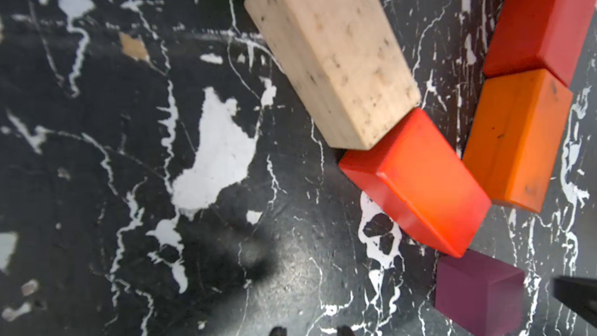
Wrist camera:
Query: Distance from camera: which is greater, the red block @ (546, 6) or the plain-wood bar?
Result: the red block
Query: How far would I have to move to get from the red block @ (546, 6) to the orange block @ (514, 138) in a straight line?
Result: 0.058 m
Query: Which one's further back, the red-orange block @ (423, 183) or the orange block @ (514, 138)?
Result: the orange block
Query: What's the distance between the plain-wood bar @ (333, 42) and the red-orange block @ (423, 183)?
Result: 0.057 m
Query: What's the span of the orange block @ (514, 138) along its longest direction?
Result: 0.060 m
